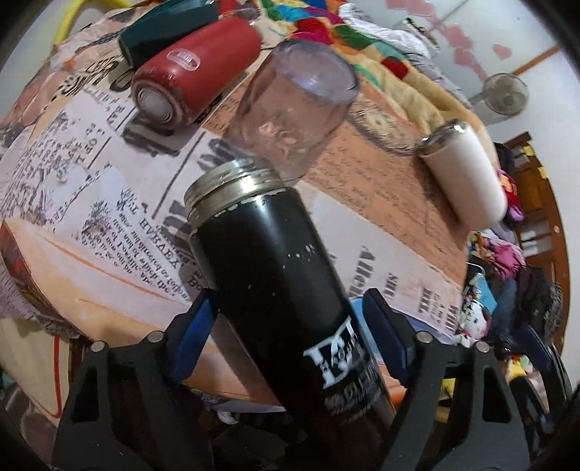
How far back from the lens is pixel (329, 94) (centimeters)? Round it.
9 cm, roughly.

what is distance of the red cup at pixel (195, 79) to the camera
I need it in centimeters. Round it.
10 cm.

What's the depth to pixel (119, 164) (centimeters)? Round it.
Close to 12 cm.

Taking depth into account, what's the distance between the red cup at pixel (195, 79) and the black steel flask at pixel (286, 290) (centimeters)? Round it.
I'd say 13 cm.

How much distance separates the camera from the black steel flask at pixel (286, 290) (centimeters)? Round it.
Maybe 9 cm.

